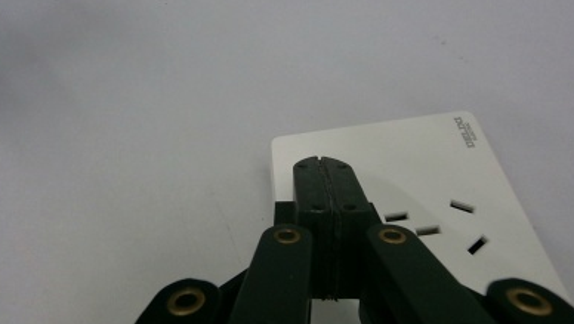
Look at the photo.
Prompt: What's the depth of the white power strip at (422, 178) in this frame, in meters? Number only.
Response: 0.117

Prompt: Is it pixel (250, 154) or pixel (459, 156) that's farther from the camera?
Response: pixel (250, 154)

Prompt: How far is pixel (508, 221) from me, looking through this camera, in meters? Number only.
Response: 0.106

